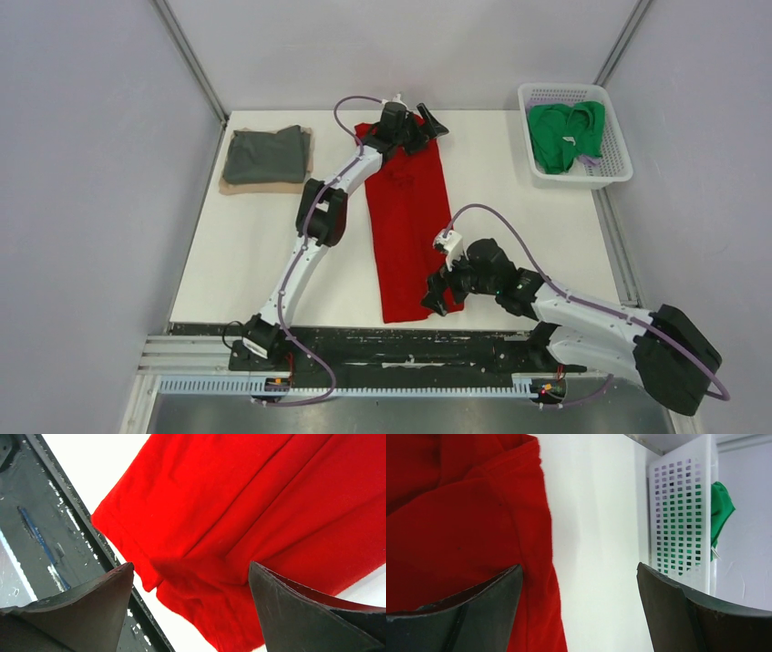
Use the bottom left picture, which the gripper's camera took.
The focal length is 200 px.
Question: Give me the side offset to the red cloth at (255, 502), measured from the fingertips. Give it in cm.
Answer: right: 5.2 centimeters

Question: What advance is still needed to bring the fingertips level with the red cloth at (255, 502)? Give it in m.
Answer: ~0.044 meters

